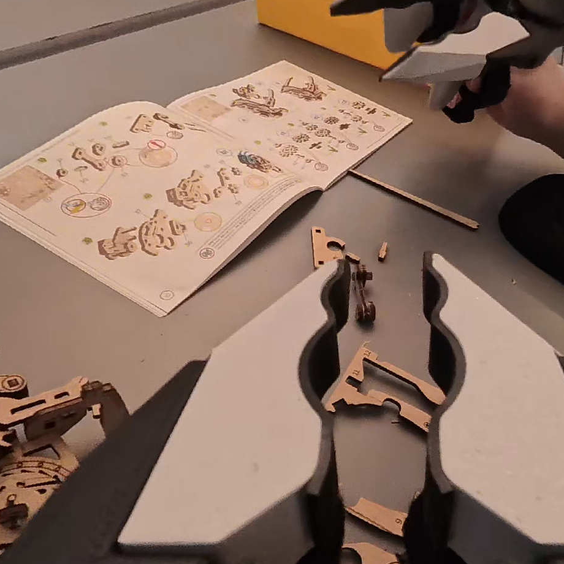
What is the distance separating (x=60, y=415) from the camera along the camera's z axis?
0.197 meters

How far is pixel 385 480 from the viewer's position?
20.5 cm

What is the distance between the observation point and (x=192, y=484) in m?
0.074

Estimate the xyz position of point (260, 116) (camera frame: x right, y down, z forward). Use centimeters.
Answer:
(-1.0, -12.9, 41.2)

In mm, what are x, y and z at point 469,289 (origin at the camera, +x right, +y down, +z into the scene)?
(44, 2, 108)

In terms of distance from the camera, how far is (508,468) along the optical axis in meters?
0.066

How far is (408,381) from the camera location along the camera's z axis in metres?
0.237

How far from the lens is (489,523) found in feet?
0.198

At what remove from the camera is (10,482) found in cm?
18.1

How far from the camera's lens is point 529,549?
56 millimetres

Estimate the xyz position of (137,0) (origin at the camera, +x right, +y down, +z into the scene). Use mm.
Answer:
(-131, -275, 550)

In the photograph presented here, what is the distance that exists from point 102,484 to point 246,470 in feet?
0.067

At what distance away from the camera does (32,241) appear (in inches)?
11.58
